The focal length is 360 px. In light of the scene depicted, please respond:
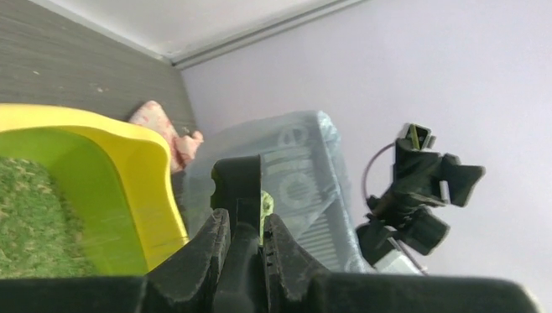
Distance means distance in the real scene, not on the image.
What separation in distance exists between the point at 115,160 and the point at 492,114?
2.810 feet

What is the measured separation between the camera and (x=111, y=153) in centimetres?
35.5

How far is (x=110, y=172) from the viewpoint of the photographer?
1.199 feet

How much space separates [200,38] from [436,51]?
560 millimetres

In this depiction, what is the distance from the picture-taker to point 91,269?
37.3 cm

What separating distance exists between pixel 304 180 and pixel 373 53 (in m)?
0.605

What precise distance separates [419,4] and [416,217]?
0.534 meters

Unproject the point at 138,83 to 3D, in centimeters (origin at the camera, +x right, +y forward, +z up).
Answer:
(-26.3, 67.8, 13.9)

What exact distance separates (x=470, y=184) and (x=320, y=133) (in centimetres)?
26.4

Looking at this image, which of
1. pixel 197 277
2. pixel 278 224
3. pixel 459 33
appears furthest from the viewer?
pixel 459 33

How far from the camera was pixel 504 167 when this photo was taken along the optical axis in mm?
890

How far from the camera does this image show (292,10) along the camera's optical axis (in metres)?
0.884

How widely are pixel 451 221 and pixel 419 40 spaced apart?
44.1 centimetres

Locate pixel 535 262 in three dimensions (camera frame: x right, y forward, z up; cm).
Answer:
(62.0, 89.5, -25.4)

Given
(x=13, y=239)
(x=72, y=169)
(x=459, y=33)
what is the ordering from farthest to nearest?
(x=459, y=33), (x=72, y=169), (x=13, y=239)

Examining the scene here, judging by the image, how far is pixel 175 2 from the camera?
647 mm

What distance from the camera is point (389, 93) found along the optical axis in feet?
2.972

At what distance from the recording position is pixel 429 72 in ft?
2.931

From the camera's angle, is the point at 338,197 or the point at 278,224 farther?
the point at 338,197

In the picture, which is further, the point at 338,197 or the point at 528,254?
the point at 528,254

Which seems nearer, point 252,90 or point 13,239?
point 13,239

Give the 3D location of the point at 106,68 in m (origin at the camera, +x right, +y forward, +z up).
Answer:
(-0.280, 0.581, 0.145)

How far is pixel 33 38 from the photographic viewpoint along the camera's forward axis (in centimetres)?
43.2
